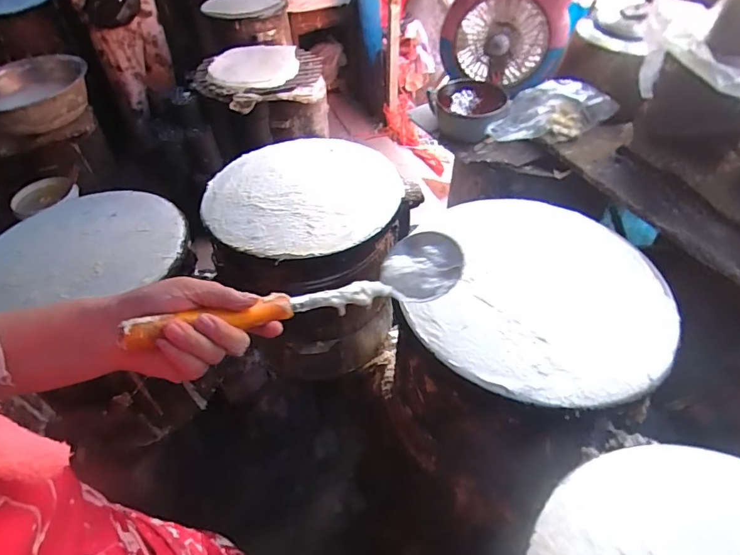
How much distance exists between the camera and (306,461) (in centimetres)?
129.5

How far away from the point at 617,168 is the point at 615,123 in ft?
0.477

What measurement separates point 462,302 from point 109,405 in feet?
2.114

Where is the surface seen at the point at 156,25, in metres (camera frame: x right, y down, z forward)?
(-0.980, -1.158, 1.933)

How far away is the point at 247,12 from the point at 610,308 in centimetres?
190.3

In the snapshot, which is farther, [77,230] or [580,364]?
[77,230]

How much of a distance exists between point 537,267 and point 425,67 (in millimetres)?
2272

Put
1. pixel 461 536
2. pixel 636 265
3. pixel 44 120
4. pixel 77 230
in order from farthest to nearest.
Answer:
1. pixel 44 120
2. pixel 461 536
3. pixel 77 230
4. pixel 636 265

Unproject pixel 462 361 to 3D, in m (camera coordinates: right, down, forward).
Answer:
(0.116, 0.107, 0.599)

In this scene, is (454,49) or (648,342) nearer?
(648,342)

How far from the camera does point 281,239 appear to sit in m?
0.759

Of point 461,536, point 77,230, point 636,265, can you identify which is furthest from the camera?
point 461,536

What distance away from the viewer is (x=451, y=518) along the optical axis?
3.893 ft

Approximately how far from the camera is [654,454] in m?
0.524

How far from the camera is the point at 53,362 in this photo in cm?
33.1

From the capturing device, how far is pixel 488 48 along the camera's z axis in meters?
0.973

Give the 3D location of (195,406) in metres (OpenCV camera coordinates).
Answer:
(-0.376, 0.273, 0.949)

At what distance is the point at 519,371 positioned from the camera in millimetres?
585

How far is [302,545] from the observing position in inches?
48.48

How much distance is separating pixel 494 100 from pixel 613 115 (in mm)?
239

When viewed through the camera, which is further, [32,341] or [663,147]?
[663,147]

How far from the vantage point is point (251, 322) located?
0.389m

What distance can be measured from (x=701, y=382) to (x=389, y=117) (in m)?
2.089
